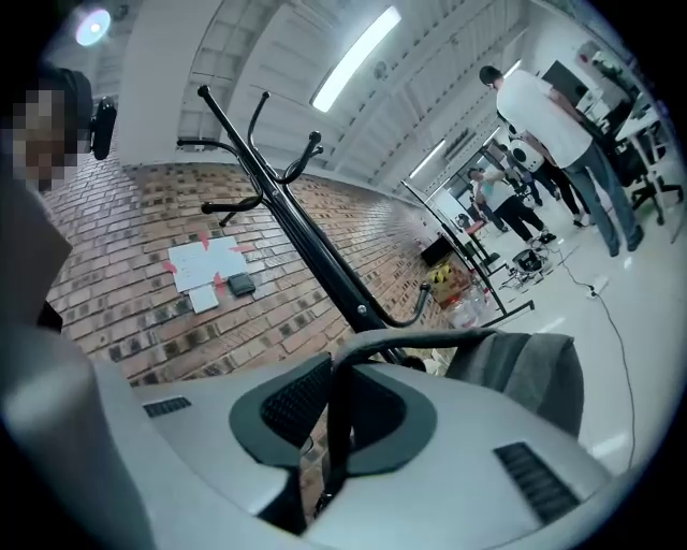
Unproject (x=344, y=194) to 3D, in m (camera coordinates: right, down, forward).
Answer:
(0.023, -0.912, 1.768)

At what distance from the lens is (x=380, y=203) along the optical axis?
2.47 meters

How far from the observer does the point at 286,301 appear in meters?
0.66

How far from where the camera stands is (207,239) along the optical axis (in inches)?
23.20

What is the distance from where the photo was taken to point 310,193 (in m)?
1.34

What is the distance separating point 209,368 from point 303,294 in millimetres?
466

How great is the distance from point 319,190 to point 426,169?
3481 mm

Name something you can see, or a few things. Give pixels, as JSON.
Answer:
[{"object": "grey bag", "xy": [520, 371]}]

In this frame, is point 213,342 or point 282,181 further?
point 213,342

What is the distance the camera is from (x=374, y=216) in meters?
1.89

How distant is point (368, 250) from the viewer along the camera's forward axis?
1.32m

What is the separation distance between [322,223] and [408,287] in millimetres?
900

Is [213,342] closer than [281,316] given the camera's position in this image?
Yes

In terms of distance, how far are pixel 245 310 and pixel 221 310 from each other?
85 millimetres

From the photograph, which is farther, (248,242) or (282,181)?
(248,242)

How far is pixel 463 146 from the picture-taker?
3117 mm

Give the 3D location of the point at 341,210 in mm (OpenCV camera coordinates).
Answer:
(-2, -608, 1487)

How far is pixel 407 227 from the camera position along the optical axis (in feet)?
8.41
